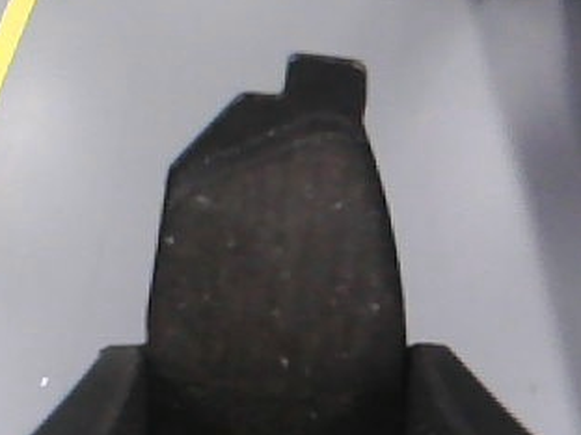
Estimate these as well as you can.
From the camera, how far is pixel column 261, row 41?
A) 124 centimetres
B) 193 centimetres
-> B
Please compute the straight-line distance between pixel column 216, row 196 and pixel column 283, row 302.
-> 2 centimetres
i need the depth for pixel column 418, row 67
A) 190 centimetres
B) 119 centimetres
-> A
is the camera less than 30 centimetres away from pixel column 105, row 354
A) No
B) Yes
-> B
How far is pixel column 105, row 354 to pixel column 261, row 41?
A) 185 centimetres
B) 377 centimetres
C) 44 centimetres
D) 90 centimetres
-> A
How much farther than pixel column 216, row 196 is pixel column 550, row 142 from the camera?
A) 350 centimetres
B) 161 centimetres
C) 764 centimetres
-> B
